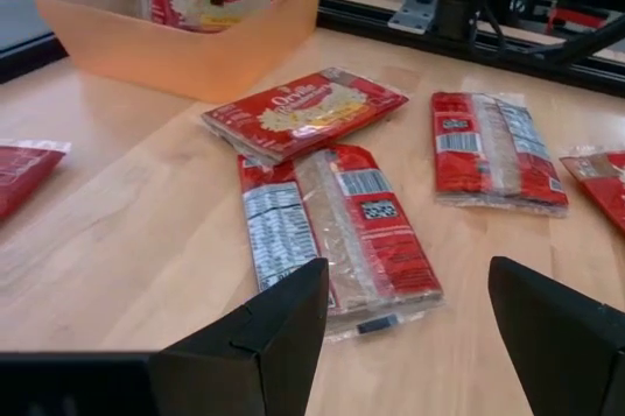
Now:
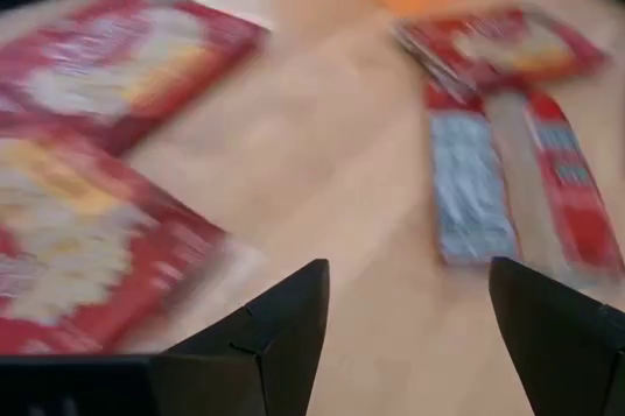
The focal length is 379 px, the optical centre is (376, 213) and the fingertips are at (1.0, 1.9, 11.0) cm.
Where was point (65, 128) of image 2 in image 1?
out of view
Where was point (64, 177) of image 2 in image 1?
out of view
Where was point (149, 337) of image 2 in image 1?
out of view
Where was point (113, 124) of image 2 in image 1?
out of view
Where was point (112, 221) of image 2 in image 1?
out of view
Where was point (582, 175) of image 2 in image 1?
[391, 210]
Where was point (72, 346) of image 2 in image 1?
out of view
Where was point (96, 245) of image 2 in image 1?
out of view
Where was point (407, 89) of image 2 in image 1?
[222, 172]
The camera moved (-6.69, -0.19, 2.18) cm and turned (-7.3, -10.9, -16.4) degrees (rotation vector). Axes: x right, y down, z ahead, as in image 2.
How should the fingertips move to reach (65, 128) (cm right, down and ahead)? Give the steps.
In image 1: out of view, so can't triangulate
Depth ~ 19.2 cm
Right of the camera ~ -16.0 cm
Down from the camera ~ -4.4 cm
Offset = (right, down, depth) - fingertips = (-16.0, -4.4, 19.2) - (1.0, 1.9, 11.0) = (-17.0, -6.3, 8.2) cm
Between the fingers? no
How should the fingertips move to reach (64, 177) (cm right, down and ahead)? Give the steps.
In image 1: out of view, so can't triangulate
Depth ~ 17.3 cm
Right of the camera ~ -14.4 cm
Down from the camera ~ -1.7 cm
Offset = (right, down, depth) - fingertips = (-14.4, -1.7, 17.3) - (1.0, 1.9, 11.0) = (-15.4, -3.6, 6.3) cm
Between the fingers? no
